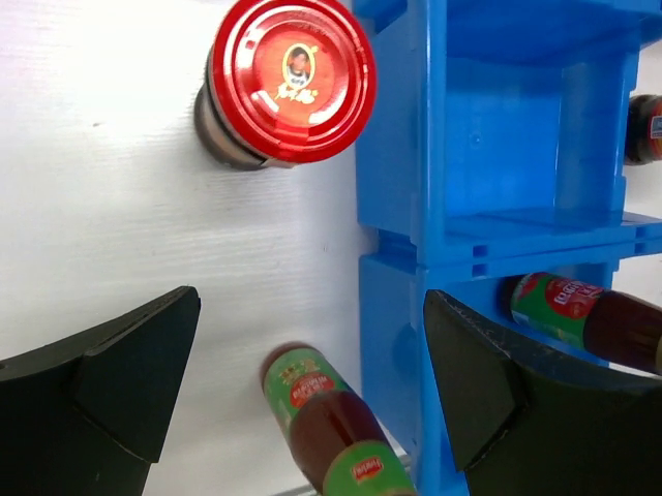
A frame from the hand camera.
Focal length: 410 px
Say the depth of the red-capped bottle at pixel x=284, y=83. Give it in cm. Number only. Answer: 15.1
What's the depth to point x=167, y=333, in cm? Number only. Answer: 12.3
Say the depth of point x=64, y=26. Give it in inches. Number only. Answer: 9.2
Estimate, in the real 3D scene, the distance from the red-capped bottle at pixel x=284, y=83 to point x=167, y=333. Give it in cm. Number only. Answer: 9.8
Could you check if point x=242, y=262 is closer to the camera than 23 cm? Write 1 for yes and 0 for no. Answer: 0
